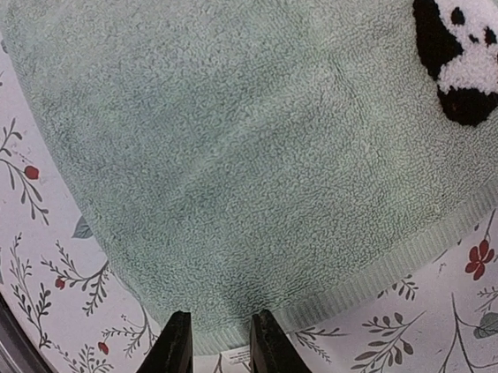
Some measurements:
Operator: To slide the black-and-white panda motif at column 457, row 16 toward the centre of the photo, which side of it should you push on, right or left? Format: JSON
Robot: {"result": "right"}
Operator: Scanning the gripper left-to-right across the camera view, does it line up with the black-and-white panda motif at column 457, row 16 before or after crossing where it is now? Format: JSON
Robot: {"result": "after"}
